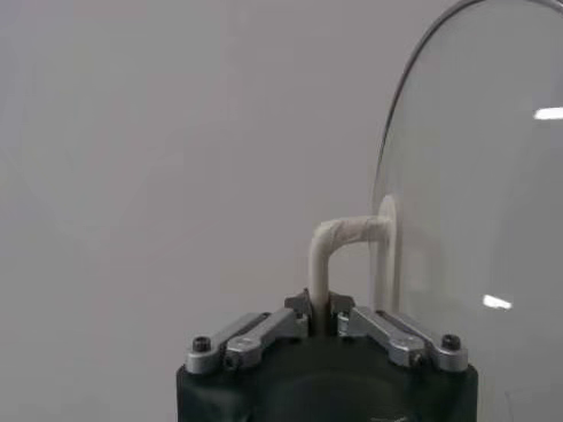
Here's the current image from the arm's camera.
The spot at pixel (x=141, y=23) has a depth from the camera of 22.4 inches.
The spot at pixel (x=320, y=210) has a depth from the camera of 20.2 inches.
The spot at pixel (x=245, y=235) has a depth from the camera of 21.2 inches.
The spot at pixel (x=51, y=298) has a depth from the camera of 23.6 inches.
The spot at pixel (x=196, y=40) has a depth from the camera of 21.9 inches.
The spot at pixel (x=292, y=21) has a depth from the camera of 20.7 inches.
